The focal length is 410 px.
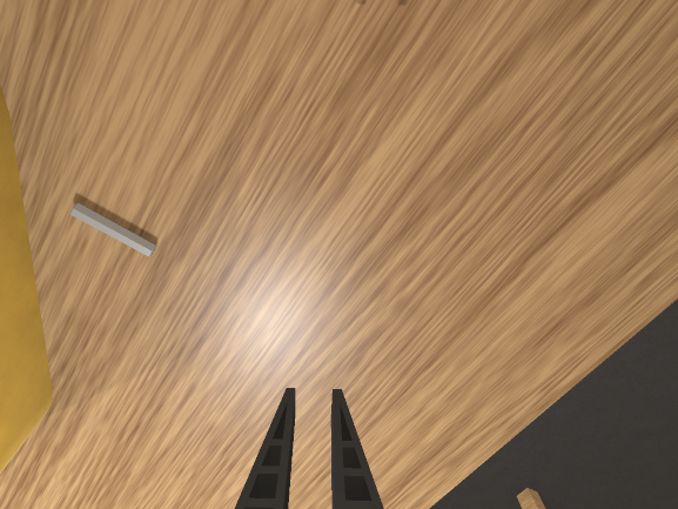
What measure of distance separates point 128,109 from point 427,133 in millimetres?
160

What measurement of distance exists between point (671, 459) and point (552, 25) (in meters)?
2.101

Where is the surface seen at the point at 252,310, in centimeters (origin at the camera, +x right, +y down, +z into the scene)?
(-5.8, 3.7, 26.9)

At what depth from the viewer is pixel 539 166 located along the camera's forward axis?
0.233 meters

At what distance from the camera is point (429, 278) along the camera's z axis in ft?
0.862

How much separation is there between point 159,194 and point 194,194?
0.067 ft

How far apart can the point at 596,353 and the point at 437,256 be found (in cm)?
14.4

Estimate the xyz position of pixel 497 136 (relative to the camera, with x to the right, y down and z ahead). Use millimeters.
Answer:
(87, -65, 225)

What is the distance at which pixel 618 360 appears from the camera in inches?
56.26

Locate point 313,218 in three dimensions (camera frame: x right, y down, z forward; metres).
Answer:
(-0.016, -0.022, 0.241)

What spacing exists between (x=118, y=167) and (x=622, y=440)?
1982 millimetres

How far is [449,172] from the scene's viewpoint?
0.762 ft

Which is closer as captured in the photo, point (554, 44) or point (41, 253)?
point (554, 44)

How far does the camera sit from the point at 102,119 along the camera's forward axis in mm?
211

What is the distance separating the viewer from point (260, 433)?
0.319m

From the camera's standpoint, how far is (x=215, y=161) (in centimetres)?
22.4

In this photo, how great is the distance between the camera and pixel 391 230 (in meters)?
0.247

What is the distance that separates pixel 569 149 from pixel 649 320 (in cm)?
14.2

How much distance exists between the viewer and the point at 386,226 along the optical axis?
0.246 meters
